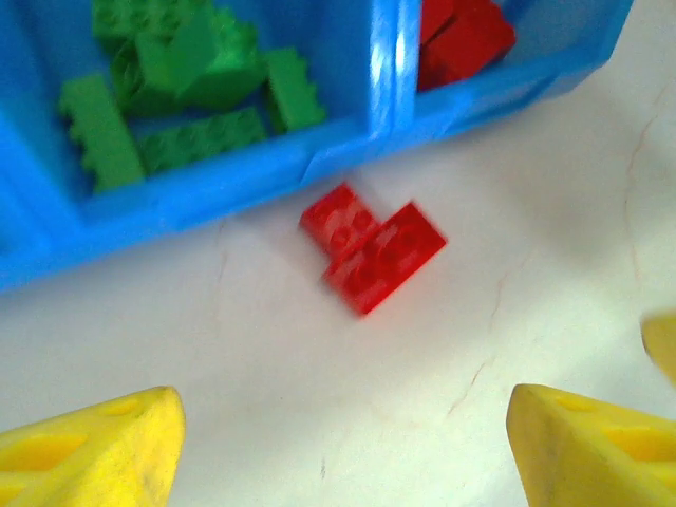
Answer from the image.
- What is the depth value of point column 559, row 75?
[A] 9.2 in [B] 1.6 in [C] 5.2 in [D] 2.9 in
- [A] 9.2 in
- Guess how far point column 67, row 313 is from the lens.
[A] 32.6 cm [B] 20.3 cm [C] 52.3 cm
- [B] 20.3 cm
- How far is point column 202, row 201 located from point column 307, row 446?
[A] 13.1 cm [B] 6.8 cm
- [A] 13.1 cm
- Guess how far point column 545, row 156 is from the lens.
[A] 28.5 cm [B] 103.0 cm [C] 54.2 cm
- [A] 28.5 cm
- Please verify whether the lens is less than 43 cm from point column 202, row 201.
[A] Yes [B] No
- [A] Yes
